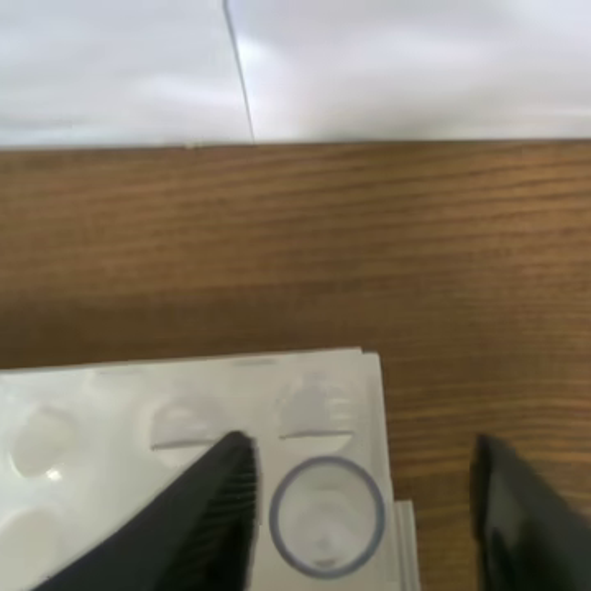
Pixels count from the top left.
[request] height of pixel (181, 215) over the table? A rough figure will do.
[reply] 0 millimeters.
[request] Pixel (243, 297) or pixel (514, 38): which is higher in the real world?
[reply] Pixel (514, 38).
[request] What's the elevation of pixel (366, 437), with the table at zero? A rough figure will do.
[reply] 91 millimeters.
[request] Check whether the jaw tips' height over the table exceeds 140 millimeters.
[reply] No.
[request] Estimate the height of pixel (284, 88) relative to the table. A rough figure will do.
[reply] 36 millimeters.
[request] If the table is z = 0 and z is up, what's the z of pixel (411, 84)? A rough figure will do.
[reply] 38 millimeters.
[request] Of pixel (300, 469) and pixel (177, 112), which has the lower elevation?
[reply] Pixel (177, 112).
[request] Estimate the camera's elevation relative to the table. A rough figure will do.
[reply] 215 millimeters.
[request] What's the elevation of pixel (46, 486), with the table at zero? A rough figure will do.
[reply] 92 millimeters.
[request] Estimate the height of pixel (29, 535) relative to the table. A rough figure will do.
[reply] 90 millimeters.
